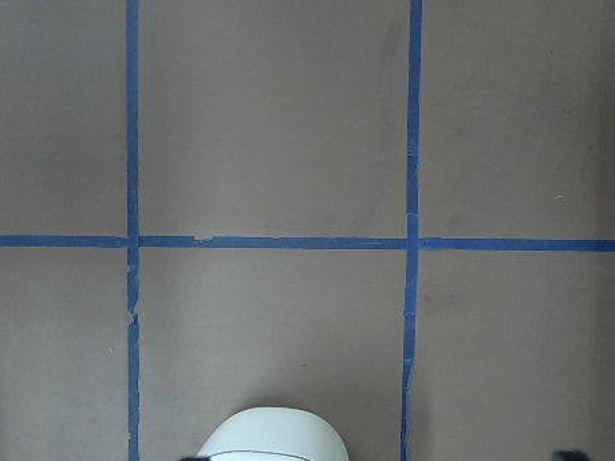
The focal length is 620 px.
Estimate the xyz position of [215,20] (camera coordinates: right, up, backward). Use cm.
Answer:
(-7.8, 17.7, -53.1)

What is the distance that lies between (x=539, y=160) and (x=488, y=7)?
0.135 meters

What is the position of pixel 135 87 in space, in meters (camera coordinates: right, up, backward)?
(-0.146, 0.121, -0.538)

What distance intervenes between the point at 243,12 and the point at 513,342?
0.365 metres

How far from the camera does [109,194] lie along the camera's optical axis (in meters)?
0.547

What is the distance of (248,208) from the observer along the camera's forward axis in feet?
1.770

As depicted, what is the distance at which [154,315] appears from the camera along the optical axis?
1.809 ft

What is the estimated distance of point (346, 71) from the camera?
0.526 metres

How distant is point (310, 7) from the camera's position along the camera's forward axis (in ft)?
1.723

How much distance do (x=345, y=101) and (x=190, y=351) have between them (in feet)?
0.843

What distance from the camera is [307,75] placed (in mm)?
529

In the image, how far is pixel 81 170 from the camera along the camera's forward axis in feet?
1.794

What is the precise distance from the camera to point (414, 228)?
530mm

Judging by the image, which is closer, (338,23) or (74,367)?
(338,23)

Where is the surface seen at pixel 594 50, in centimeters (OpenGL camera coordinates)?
(24.0, 15.1, -51.0)

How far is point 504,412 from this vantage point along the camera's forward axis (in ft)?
1.751

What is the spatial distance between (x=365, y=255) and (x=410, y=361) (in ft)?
0.334

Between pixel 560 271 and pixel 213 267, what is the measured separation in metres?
0.301

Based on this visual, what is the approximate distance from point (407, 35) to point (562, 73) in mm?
133
